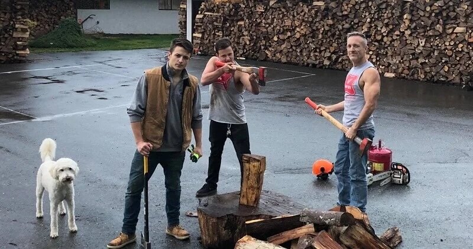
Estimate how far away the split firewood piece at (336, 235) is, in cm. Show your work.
Edges: (328, 228), (346, 228)
Physical span ≈ 14.8 cm
Span in the image = 346 - 328 = 18 px
Focal length ≈ 580 px
Distance from the camera = focal length * physical span / span in the image = 580 * 14.8 / 18 = 476.9 cm
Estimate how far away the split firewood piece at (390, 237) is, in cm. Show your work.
Edges: (382, 241), (398, 228)
Physical span ≈ 19.2 cm
Span in the image = sqrt((398 - 382)^2 + (241 - 228)^2) = 21 px
Distance from the camera = focal length * physical span / span in the image = 580 * 19.2 / 21 = 530.3 cm
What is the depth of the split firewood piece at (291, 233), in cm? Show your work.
Edges: (268, 242), (314, 227)
Physical span ≈ 40.0 cm
Span in the image = sqrt((314 - 268)^2 + (242 - 227)^2) = 48 px
Distance from the camera = focal length * physical span / span in the image = 580 * 40.0 / 48 = 483.3 cm
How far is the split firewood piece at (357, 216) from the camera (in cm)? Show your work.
Edges: (329, 209), (374, 233)
Physical span ≈ 43.1 cm
Span in the image = sqrt((374 - 329)^2 + (233 - 209)^2) = 51 px
Distance from the camera = focal length * physical span / span in the image = 580 * 43.1 / 51 = 490.2 cm
